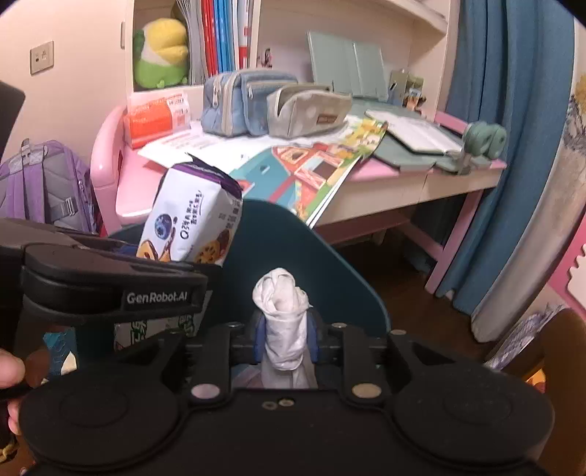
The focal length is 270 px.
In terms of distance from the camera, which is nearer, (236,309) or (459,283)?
(236,309)

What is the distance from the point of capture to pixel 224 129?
350 millimetres

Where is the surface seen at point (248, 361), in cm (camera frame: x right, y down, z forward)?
(-1.4, 4.1, 9.2)

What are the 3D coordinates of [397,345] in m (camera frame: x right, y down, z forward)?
(0.036, 0.031, 0.080)

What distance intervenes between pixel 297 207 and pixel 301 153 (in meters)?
0.086

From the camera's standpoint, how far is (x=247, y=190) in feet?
0.965

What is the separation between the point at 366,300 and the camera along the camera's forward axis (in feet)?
0.648

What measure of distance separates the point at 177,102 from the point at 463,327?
50.41 inches

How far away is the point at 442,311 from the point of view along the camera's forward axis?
105.8cm

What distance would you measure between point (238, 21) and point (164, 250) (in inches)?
21.41

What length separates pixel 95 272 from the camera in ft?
0.232

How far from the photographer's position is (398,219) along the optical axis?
48.06 inches

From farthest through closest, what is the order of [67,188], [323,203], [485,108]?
[485,108] > [67,188] > [323,203]

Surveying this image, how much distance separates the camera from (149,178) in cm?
31.2

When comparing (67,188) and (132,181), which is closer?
(132,181)

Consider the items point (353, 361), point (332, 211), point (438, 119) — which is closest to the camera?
point (353, 361)

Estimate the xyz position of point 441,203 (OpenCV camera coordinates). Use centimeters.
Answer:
(64.4, -19.2, 100.5)

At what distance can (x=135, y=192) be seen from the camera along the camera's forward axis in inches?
11.16

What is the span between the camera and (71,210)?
1.714 ft

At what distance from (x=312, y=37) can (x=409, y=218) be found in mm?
921

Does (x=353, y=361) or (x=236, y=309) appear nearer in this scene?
(x=353, y=361)

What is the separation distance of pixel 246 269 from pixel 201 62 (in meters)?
0.466
